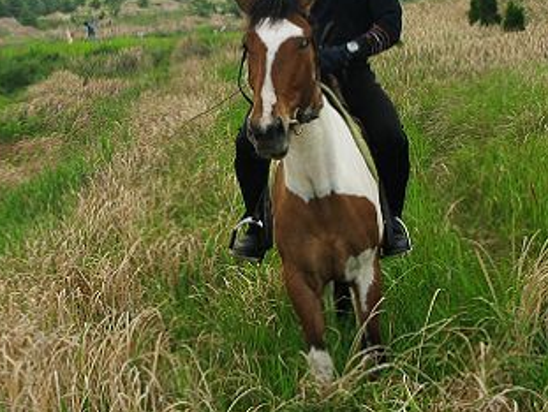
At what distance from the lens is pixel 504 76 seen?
32.9 ft

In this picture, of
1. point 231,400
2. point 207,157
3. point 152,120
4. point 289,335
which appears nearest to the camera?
point 231,400

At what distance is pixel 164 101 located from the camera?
1446cm

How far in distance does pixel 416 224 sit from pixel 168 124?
6.66 metres

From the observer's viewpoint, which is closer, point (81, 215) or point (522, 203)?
point (522, 203)

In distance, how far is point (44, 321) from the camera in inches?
163

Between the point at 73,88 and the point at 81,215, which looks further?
the point at 73,88

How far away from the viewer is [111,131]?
12.9 metres

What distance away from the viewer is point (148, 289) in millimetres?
4566

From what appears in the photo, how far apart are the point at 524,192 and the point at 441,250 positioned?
138 centimetres

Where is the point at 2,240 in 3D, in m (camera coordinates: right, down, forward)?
(-2.99, 0.36, 6.98)

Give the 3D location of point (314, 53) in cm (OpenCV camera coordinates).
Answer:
(19, -73, 297)

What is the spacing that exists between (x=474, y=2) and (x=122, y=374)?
23.6 meters

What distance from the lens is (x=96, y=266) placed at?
15.8 ft

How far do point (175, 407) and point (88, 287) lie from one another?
1.94 m

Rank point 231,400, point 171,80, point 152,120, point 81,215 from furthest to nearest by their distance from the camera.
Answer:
point 171,80
point 152,120
point 81,215
point 231,400

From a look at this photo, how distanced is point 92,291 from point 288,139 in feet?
8.10

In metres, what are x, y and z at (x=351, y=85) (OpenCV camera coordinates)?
(0.50, -0.79, 4.07)

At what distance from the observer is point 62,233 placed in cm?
603

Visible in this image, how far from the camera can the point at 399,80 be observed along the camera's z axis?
37.2 feet

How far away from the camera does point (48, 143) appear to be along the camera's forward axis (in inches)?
519

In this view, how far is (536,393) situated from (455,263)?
151 centimetres
